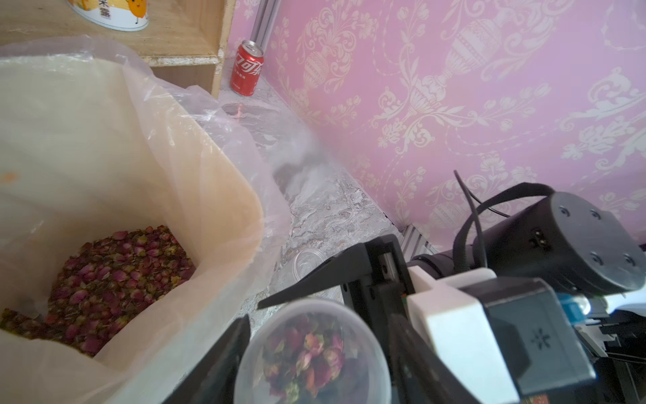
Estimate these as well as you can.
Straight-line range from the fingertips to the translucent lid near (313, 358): 1.2 centimeters.
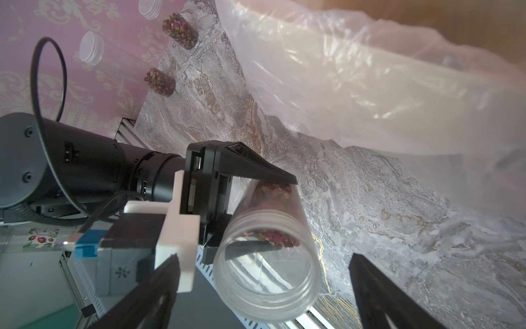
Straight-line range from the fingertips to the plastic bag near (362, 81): 9.2 centimeters.
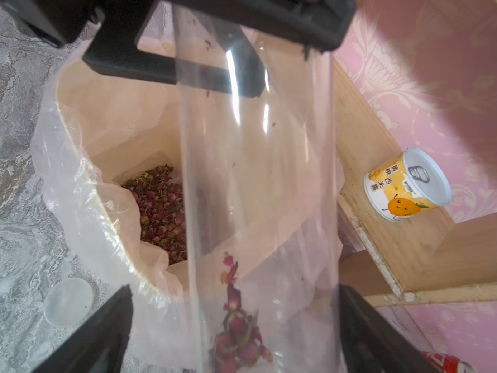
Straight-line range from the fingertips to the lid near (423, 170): 31.7 centimeters.
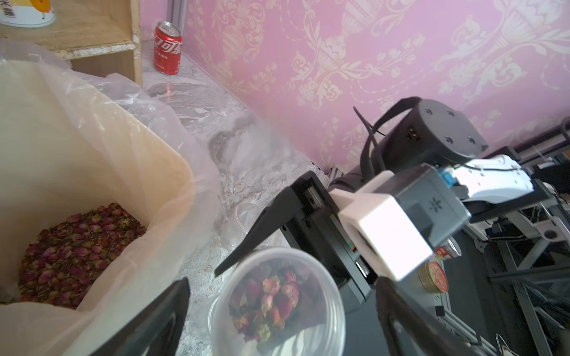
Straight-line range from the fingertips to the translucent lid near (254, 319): 1.8 centimeters.
